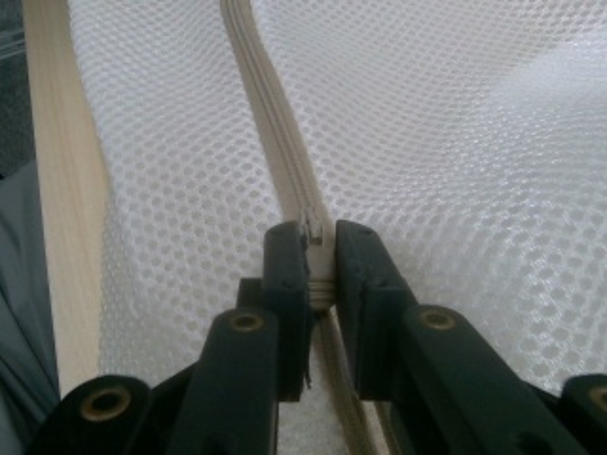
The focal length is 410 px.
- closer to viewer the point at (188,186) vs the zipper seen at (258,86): The point at (188,186)
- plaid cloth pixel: Not in this picture
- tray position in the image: Not in view
